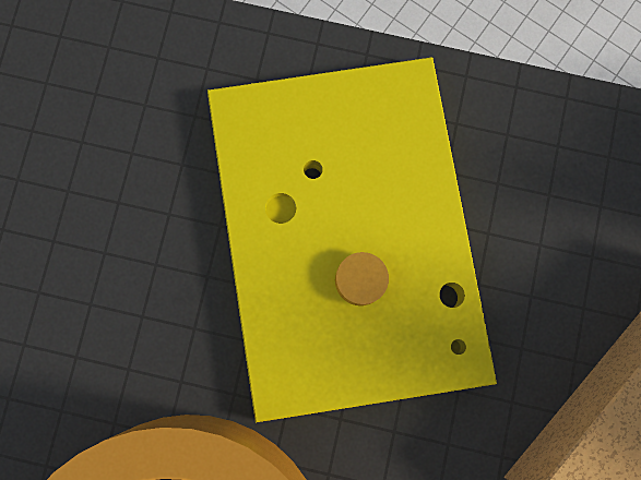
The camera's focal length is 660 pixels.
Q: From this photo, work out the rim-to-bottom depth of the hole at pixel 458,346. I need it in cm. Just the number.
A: 0.9
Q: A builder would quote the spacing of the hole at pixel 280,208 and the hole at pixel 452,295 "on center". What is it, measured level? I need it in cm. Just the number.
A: 7.5
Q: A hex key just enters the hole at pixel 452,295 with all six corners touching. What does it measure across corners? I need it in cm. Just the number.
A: 1.0
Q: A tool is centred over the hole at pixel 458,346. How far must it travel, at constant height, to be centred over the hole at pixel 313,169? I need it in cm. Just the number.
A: 8.9
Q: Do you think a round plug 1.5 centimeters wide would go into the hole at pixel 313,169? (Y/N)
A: N
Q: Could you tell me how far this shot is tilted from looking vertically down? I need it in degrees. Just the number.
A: 10
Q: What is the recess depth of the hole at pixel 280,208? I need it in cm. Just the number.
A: 0.5
